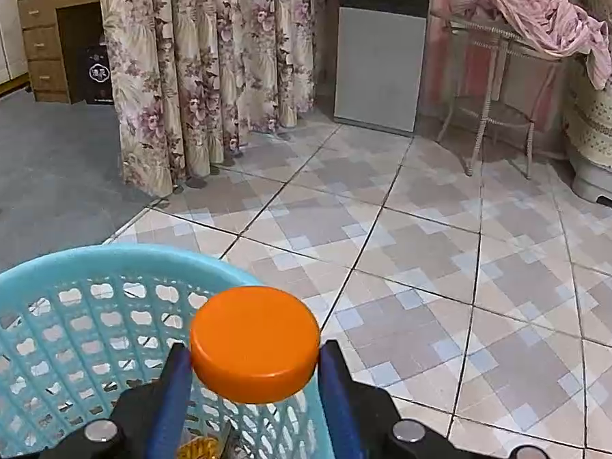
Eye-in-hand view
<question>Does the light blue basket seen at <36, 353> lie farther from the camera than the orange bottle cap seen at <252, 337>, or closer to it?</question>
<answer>Farther.</answer>
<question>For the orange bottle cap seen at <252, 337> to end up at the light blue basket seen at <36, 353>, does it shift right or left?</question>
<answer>Left.</answer>
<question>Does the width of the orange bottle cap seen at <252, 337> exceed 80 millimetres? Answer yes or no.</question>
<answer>No.</answer>
